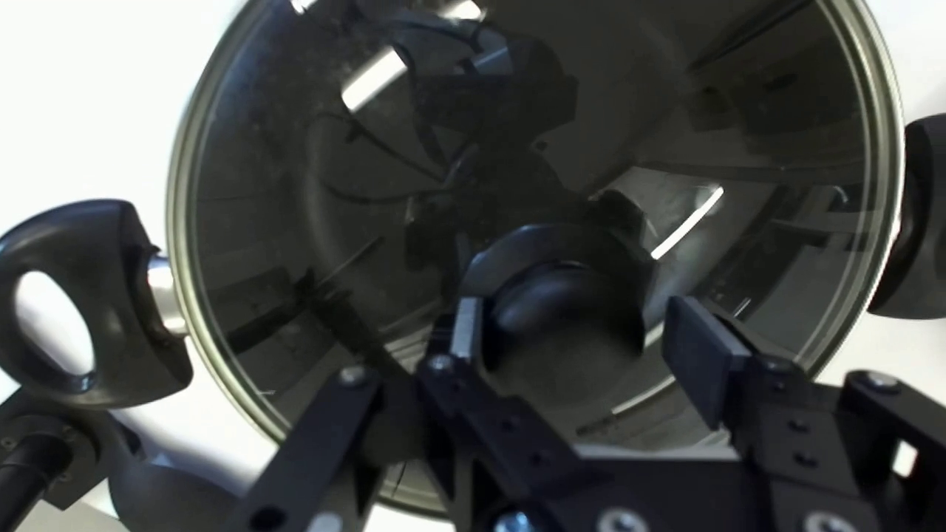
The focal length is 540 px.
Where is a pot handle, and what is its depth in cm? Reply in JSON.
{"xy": [88, 310], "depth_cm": 20.1}
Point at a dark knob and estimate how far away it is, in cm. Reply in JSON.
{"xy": [566, 307], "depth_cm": 14.9}
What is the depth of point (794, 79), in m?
0.177
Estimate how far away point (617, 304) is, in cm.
15.3
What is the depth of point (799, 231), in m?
0.198
